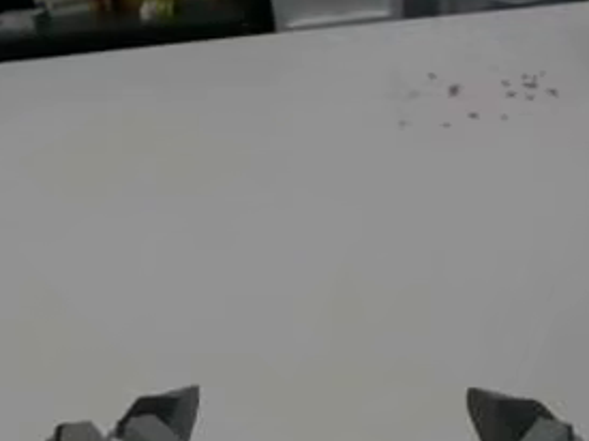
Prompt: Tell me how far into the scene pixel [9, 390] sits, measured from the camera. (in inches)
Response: 13.2 in

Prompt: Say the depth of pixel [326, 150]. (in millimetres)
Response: 479 mm

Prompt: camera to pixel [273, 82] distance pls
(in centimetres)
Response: 58.1 cm

